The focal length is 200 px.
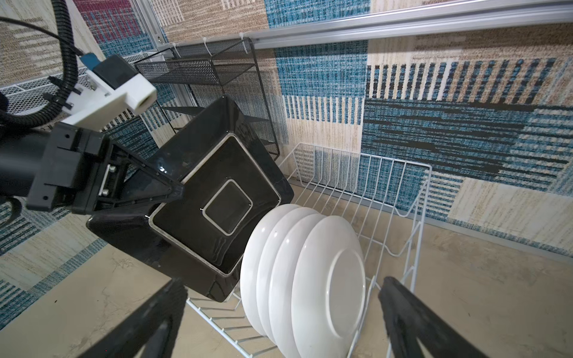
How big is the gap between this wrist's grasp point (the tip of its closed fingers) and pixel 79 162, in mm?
182

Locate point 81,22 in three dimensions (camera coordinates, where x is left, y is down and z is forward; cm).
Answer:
(51.3, -36.7, 51.2)

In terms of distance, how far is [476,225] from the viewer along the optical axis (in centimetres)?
44.9

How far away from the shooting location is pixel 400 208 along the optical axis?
526 mm

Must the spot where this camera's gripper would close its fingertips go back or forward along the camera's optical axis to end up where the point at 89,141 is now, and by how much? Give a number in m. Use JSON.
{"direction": "forward", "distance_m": 0.069}

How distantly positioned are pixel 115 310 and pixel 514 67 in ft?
2.742

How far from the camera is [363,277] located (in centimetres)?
33.2

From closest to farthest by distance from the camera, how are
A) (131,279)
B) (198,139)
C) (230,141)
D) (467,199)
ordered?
(198,139) < (230,141) < (467,199) < (131,279)

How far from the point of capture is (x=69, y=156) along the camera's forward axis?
15.3 centimetres

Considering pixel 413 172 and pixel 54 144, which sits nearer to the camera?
pixel 54 144

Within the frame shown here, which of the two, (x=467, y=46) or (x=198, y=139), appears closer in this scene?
(x=198, y=139)

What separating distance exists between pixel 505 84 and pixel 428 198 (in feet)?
0.808

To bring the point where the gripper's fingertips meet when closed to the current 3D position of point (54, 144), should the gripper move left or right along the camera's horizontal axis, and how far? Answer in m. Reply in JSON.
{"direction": "left", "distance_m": 0.169}

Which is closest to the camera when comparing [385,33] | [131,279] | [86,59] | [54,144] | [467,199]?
[54,144]

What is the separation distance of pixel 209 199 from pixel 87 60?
175 millimetres

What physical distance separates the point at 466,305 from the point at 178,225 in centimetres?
47.1

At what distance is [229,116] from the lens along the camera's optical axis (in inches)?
11.20

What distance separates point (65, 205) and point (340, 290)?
305 millimetres

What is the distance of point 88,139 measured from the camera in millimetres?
163

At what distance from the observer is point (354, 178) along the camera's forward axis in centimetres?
55.6

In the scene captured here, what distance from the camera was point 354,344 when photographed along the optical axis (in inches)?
12.69

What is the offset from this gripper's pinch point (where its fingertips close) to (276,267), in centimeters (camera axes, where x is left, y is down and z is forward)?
(0.8, 5.9, 16.7)

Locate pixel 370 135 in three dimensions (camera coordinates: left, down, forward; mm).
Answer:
(-204, -90, 473)

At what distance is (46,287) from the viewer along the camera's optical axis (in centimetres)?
55.6

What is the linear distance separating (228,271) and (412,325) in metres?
0.258

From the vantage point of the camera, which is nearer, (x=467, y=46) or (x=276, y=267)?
(x=276, y=267)

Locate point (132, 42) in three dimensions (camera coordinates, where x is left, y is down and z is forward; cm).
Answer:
(45.5, -38.1, 60.8)
